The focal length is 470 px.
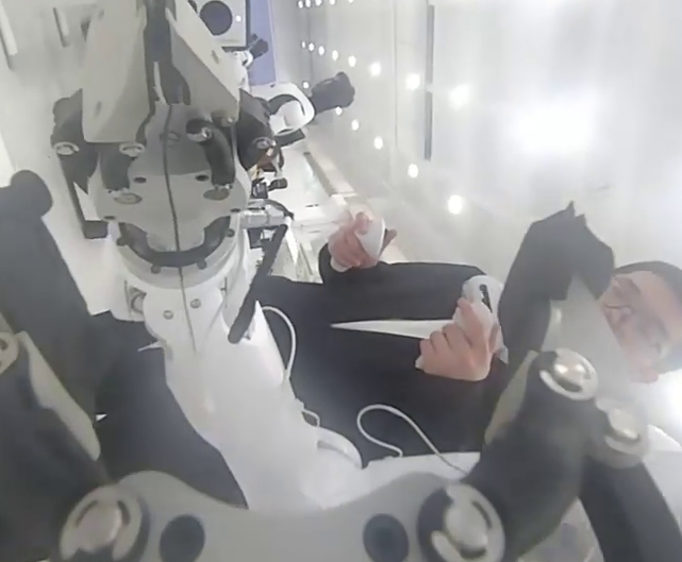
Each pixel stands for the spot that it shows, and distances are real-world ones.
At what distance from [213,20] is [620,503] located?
0.840 feet

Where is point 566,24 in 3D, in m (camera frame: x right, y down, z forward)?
(2.358, -2.733, 4.848)

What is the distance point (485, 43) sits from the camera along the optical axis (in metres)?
5.562

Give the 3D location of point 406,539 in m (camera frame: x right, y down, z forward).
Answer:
(0.007, 0.030, 0.065)

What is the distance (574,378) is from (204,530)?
0.060 m

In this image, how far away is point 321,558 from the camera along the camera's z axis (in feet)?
0.204

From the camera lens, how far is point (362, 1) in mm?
6167

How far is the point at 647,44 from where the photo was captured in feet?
14.359

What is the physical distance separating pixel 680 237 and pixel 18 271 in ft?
17.946

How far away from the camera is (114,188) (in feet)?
0.604

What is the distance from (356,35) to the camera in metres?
6.332

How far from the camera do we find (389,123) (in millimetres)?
6859

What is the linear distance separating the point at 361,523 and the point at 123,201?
17.3 centimetres

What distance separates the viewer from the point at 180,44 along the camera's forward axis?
0.128 meters

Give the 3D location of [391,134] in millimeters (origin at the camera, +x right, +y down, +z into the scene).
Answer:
(731, -2254, 6922)

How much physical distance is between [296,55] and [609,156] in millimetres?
4018

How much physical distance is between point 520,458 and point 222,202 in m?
0.169

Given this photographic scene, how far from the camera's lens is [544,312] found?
10.0cm
